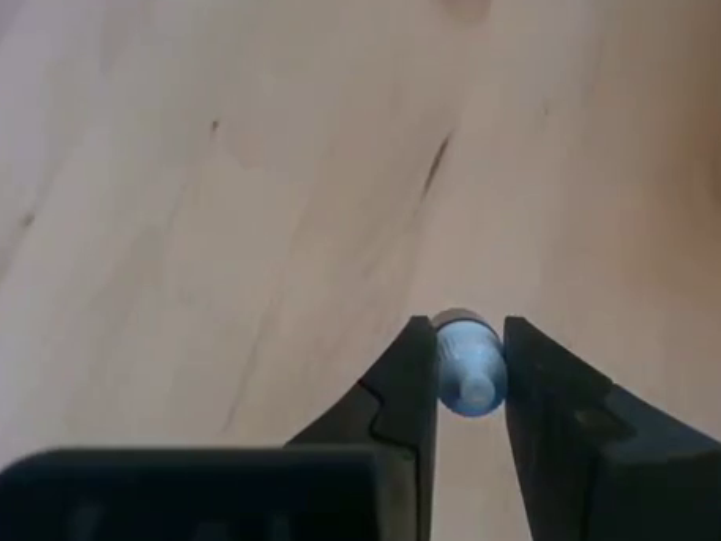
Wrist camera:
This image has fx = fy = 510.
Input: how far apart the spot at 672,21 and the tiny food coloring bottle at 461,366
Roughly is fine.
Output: Approx. 0.21 m.
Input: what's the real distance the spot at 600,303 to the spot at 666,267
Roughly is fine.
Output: Approx. 0.03 m.
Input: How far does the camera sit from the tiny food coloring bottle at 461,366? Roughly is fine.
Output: Approx. 0.09 m.
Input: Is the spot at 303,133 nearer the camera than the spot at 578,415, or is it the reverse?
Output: The spot at 578,415.
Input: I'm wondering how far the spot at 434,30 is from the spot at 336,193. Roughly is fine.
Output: Approx. 0.09 m.
